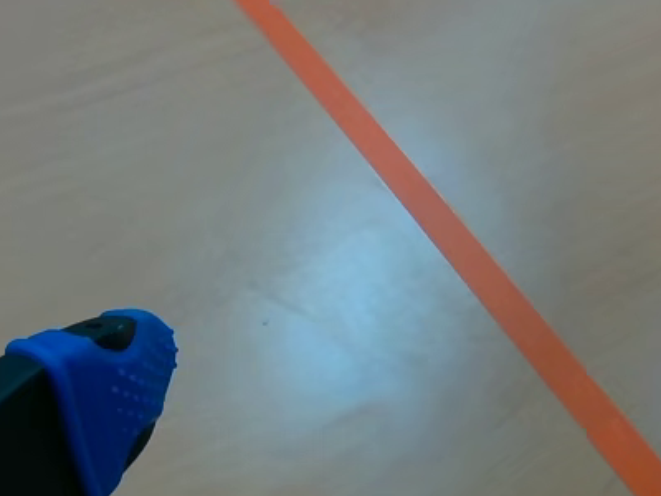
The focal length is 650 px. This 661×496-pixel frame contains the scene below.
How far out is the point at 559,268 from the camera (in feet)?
0.973

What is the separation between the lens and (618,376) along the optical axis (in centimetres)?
26.8

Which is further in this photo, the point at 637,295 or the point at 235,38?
the point at 235,38

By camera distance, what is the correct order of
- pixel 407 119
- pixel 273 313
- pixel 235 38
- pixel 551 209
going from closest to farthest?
1. pixel 273 313
2. pixel 551 209
3. pixel 407 119
4. pixel 235 38

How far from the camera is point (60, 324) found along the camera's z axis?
0.919ft

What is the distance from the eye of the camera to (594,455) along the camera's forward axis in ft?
0.819

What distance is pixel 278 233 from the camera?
305mm

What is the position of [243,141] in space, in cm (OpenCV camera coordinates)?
(-4.2, -5.2, 33.4)

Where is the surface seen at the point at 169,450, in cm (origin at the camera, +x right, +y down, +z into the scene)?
(-6.2, 7.9, 25.1)

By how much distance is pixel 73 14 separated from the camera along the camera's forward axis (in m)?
0.381

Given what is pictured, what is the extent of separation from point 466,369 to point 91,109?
22.7 cm

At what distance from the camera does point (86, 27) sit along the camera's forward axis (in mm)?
376

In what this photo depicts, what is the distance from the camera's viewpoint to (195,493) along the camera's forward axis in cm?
24.3

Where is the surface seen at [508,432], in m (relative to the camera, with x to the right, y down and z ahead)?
(0.072, 0.075, 0.255)

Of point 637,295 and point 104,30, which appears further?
point 104,30

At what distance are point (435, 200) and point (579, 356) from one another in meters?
0.100

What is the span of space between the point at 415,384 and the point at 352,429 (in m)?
0.033

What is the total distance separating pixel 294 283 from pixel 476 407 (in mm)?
96

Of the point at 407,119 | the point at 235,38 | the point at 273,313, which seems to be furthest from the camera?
the point at 235,38

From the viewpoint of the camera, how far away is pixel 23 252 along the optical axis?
0.982 ft

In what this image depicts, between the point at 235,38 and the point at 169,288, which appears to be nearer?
the point at 169,288

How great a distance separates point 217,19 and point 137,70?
0.056 m

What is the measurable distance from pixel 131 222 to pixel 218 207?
0.131ft
